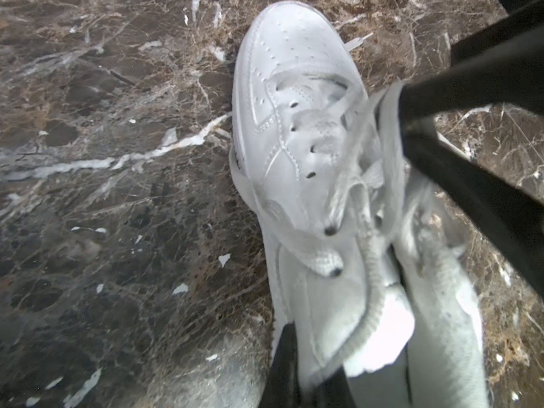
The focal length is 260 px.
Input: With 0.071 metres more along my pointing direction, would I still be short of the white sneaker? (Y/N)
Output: N
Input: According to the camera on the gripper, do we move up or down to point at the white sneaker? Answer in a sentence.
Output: Shift up, then it points at the white sneaker.
